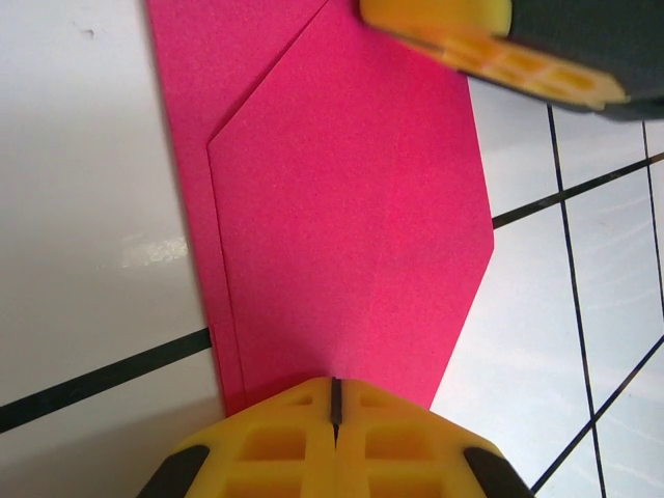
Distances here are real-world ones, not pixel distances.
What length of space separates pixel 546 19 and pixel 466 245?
68mm

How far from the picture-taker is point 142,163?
7.4cm

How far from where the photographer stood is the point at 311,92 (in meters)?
0.095

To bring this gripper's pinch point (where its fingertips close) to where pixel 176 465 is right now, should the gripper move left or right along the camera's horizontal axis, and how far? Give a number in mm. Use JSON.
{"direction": "left", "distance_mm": 24}

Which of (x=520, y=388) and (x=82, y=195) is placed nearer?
(x=82, y=195)

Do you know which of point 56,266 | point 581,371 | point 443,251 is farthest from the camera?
point 581,371

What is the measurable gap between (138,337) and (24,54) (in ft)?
0.162

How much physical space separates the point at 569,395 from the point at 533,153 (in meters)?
0.099

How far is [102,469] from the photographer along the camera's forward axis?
70 millimetres

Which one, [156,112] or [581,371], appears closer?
[156,112]

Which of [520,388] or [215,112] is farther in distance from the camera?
[520,388]

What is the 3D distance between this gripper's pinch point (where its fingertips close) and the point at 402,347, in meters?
0.027

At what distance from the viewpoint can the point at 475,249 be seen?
131 millimetres

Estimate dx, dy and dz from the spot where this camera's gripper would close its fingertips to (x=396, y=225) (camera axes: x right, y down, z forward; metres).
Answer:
(0.017, -0.041, 0.017)

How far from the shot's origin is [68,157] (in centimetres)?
6.7

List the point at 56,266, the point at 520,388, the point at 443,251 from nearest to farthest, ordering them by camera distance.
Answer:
the point at 56,266 < the point at 443,251 < the point at 520,388

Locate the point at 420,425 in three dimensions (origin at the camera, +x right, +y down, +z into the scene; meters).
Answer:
(0.016, 0.030, 0.071)

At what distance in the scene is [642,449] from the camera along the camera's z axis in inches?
8.31

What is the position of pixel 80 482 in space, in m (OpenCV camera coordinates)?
(-0.042, 0.039, 0.068)

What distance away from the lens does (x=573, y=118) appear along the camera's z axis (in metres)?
0.170

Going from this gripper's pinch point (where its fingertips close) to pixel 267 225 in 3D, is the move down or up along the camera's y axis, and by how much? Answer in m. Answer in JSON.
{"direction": "up", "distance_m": 0.040}

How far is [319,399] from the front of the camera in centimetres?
8.1

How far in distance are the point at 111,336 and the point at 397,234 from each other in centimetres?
7.2

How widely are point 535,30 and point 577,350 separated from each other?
0.468 feet

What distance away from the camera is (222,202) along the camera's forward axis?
0.271 ft

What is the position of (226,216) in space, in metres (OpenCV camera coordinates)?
(-0.021, -0.007, 0.083)

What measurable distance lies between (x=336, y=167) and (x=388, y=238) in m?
0.024
